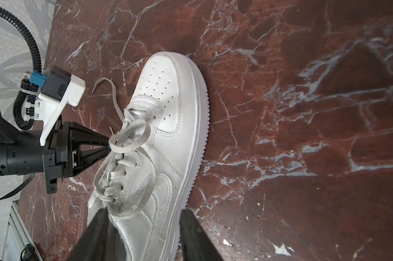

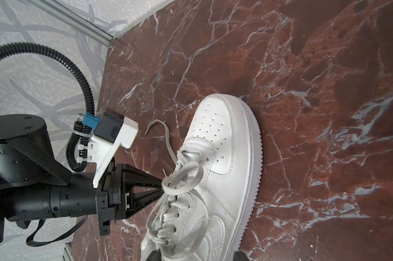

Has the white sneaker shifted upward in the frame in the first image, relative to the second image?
yes
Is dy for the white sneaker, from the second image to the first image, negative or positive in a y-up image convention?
positive
